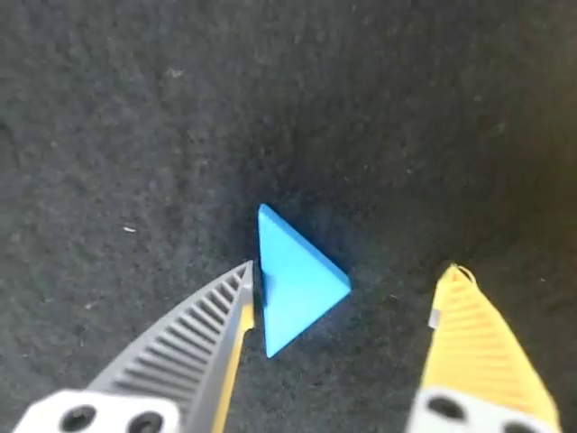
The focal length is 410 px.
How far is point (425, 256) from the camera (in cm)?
11.5
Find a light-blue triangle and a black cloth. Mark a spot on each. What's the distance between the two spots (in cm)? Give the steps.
Light-blue triangle: at (294, 284), depth ≈ 11.4 cm
Black cloth: at (135, 108), depth ≈ 10.0 cm
Difference across the image ≈ 6.0 cm
Depth difference = 11.4 - 10.0 = 1.4 cm
Total distance = √(difference across the image² + depth difference²) = √(6.0² + 1.4²) = 6.2 cm
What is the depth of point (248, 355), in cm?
12.9
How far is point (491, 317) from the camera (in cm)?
9.8
